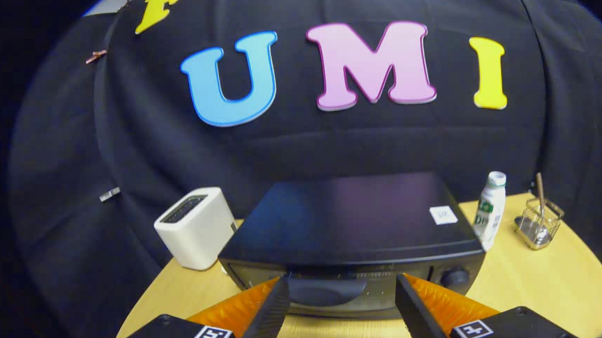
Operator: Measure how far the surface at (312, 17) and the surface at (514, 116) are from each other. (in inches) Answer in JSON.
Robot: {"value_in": 33.9}
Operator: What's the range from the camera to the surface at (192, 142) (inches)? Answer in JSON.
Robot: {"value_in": 31.0}
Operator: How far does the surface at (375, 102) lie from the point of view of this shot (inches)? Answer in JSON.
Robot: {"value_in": 26.2}
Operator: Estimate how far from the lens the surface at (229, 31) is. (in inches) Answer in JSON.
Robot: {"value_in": 25.0}
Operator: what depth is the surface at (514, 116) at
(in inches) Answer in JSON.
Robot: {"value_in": 22.8}
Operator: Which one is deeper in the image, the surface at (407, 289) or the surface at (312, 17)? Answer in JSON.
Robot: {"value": "surface at (312, 17)"}
